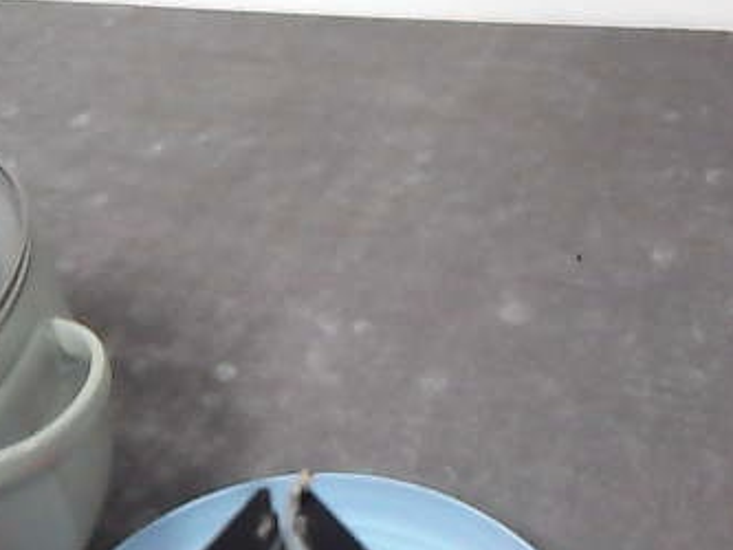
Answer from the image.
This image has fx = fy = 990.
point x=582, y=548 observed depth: 38.3 cm
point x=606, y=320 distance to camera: 48.7 cm
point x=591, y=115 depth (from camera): 64.3 cm
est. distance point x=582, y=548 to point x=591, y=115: 33.6 cm
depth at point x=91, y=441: 35.0 cm
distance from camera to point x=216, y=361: 48.1 cm
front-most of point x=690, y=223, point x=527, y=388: point x=527, y=388
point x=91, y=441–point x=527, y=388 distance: 20.1 cm
